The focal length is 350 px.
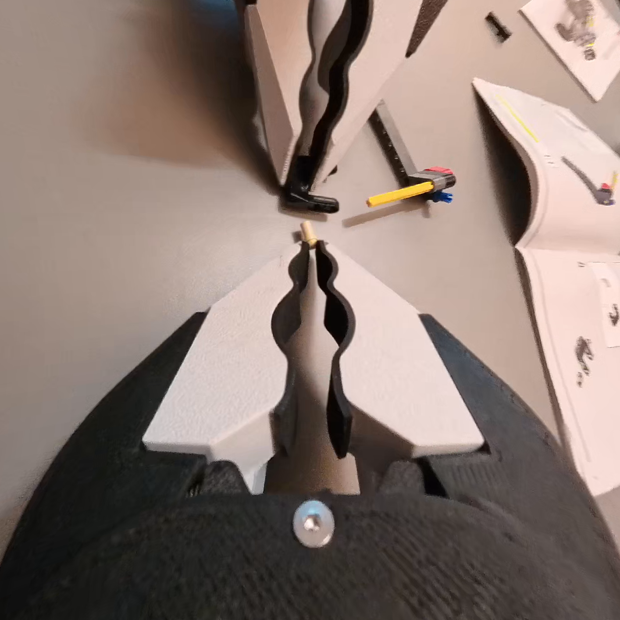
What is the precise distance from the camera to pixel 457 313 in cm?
18.5

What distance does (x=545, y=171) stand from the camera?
0.652ft

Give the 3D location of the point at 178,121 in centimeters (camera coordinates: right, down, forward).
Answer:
(-5.7, -8.2, 14.6)

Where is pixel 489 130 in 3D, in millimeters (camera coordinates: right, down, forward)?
(122, -122, 227)

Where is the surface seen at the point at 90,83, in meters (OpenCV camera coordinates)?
(-0.089, -0.092, 0.135)

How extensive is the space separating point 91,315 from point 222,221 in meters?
0.059

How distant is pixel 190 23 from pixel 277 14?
7.3 centimetres

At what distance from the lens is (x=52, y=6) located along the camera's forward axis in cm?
13.5

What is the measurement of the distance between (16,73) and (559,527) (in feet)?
0.670

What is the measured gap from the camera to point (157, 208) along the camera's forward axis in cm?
13.7

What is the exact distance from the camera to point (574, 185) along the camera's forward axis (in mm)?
207

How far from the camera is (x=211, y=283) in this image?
14.0 centimetres

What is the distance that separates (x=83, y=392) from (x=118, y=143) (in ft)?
0.310

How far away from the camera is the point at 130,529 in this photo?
0.172 ft

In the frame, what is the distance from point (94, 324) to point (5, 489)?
0.050 m

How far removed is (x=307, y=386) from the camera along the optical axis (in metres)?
0.147

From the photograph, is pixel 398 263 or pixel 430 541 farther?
pixel 398 263

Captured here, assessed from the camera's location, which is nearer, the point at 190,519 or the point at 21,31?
the point at 190,519

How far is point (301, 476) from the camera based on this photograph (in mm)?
140
